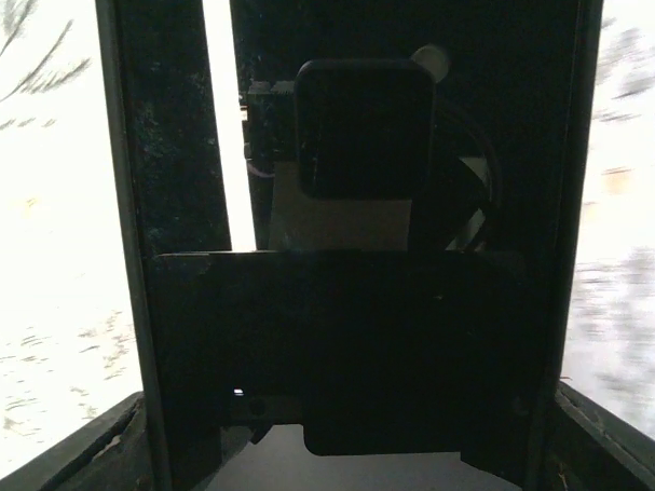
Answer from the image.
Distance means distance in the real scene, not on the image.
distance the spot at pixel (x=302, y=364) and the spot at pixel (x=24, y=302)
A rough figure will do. Best guess: 9 centimeters.
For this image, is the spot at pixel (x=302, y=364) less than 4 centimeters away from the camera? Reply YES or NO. NO
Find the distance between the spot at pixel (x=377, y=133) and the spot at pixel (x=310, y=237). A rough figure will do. Just about 2 centimeters.
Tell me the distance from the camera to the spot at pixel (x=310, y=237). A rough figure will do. Roughly 8 centimeters from the viewpoint.
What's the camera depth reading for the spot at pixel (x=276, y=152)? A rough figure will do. 8 centimeters or so.
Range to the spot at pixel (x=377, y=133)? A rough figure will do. I'd estimate 8 centimeters.
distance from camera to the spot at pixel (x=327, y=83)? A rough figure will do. The spot at pixel (x=327, y=83) sits about 7 centimeters away.
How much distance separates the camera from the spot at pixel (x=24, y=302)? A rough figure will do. I'd say 13 centimeters.
